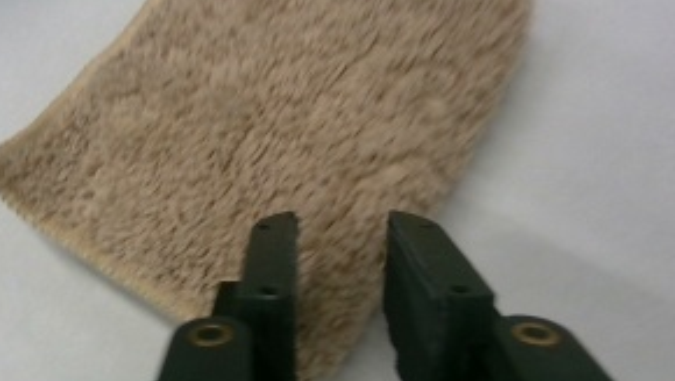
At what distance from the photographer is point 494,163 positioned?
14.0 centimetres

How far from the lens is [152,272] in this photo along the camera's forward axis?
0.125m

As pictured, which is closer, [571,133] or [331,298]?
[331,298]

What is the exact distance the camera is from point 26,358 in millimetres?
139

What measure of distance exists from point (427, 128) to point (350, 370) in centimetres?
5.9

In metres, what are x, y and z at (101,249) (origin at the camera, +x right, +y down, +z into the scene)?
(-0.067, 0.017, 0.138)

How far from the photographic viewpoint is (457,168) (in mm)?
119

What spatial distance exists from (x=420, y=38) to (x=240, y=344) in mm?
109

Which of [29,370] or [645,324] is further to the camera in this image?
[29,370]

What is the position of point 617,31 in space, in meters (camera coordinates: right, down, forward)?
(0.079, -0.045, 0.152)

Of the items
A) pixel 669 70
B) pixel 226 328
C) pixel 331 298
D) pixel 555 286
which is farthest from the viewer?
pixel 669 70

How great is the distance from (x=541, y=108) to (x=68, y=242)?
0.140m

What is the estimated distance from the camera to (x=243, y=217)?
11.8cm

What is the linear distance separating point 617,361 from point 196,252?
97 mm

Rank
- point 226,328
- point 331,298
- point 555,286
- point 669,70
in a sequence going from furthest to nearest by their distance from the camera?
point 669,70 > point 555,286 > point 331,298 > point 226,328

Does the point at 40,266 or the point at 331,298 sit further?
the point at 40,266

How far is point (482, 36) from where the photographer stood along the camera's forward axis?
14.3 cm

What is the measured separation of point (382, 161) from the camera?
113mm

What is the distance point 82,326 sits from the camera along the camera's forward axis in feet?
0.460

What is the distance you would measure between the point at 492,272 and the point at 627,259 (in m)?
0.030

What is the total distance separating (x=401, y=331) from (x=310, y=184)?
43 millimetres

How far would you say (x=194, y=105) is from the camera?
15.2 centimetres

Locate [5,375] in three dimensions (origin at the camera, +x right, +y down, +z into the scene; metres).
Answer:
(-0.097, 0.054, 0.137)
